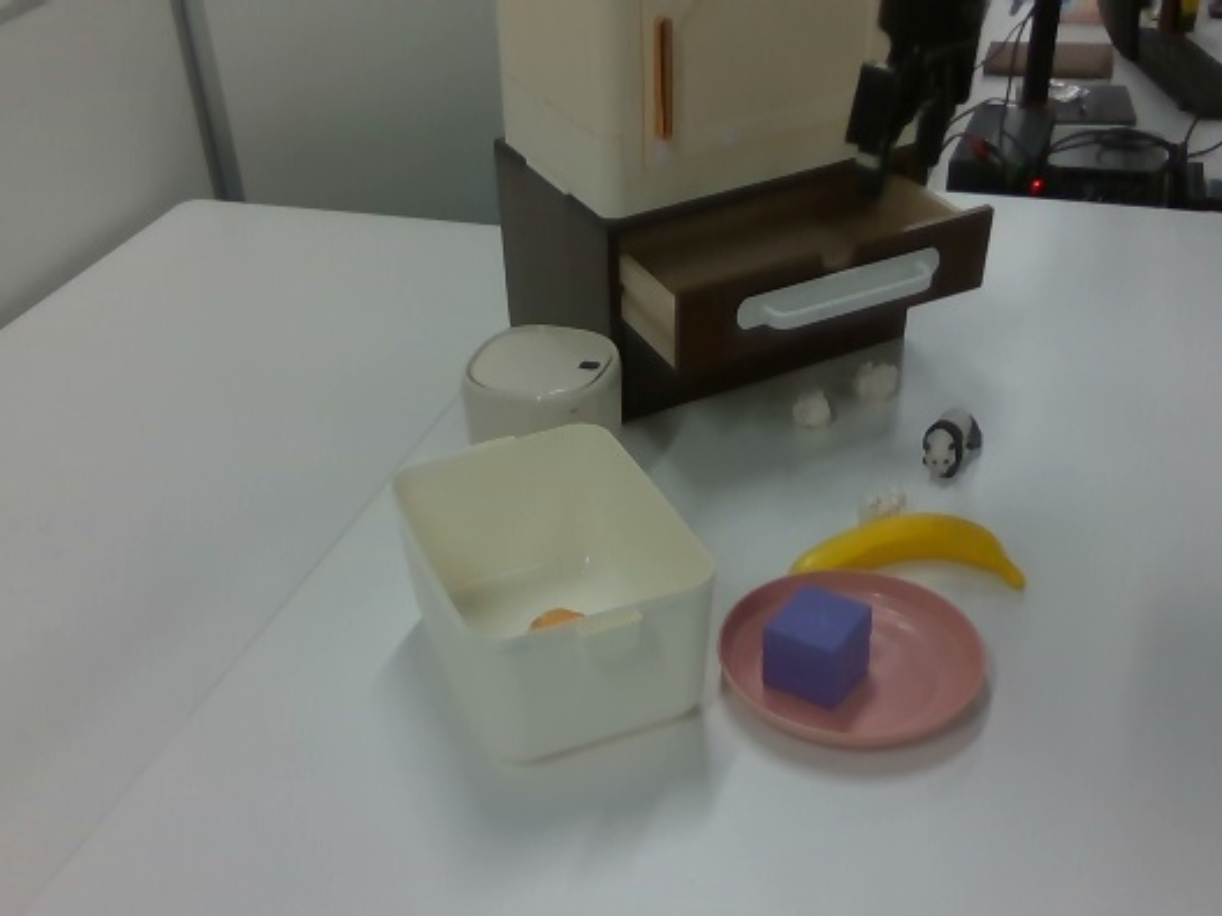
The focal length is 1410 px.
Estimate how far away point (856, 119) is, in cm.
103.5
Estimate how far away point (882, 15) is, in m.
1.033
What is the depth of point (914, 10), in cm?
100.6
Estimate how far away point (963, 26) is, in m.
1.010
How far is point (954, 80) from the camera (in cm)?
107.6
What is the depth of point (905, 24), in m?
1.014
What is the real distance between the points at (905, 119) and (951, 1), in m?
0.086
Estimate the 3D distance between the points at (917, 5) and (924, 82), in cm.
5.8
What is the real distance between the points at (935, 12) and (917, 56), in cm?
3.4
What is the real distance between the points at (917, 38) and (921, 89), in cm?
3.9
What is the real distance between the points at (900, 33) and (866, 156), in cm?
8.9
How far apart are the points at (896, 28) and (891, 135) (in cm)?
7.4
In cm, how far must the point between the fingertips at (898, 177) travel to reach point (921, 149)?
4.5
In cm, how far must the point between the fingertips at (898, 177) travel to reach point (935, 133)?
5.0
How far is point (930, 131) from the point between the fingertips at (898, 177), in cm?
5.0
